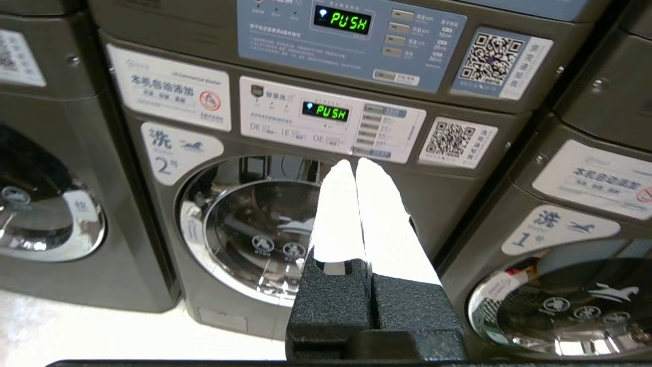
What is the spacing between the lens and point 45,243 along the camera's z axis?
85.9 cm

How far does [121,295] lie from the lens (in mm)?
1047

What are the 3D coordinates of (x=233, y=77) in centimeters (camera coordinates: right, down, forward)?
(-13.9, -15.4, 48.0)

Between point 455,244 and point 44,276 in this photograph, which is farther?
point 44,276

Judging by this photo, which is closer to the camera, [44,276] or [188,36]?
[188,36]

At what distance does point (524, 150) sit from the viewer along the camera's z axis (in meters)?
0.562

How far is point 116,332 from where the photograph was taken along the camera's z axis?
3.569ft

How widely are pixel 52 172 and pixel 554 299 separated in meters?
1.147

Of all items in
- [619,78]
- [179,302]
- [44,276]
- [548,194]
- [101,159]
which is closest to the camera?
[619,78]

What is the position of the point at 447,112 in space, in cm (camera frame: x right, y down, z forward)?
(17.7, -10.5, 49.3)

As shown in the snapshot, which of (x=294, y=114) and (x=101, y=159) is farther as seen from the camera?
(x=101, y=159)

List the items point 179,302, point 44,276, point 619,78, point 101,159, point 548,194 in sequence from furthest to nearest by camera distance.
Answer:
point 179,302 → point 44,276 → point 101,159 → point 548,194 → point 619,78

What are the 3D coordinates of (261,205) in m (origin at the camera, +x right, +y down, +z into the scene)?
(-0.141, 0.045, 0.690)

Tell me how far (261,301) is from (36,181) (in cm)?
60.6

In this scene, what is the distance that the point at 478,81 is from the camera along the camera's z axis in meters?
0.457

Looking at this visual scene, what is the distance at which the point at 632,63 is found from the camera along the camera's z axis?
416mm

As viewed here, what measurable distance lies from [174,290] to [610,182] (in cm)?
120.0

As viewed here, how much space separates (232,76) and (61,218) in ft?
2.127

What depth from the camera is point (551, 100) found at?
0.507 m

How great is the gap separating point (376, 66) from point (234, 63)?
19.9cm

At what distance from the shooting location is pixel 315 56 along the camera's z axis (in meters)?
0.442

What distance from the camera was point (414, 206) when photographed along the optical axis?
0.641 m

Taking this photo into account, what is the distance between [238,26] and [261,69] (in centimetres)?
6.1
